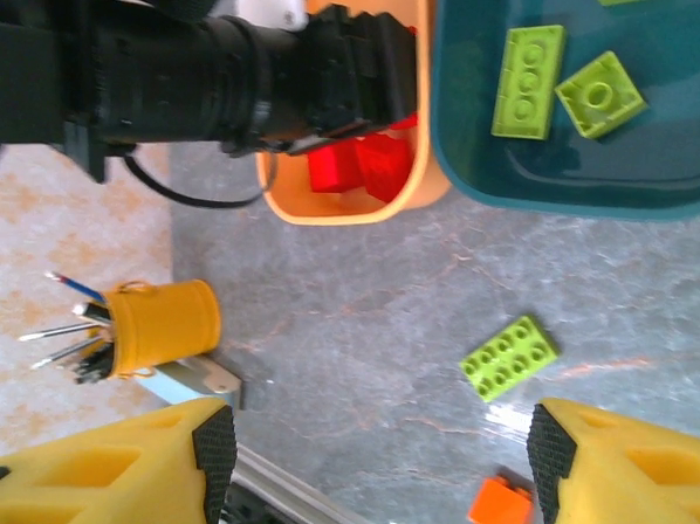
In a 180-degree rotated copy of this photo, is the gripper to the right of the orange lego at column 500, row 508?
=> yes
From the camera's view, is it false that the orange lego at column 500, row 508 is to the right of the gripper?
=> no
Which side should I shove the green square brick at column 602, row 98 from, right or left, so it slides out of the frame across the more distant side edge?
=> right
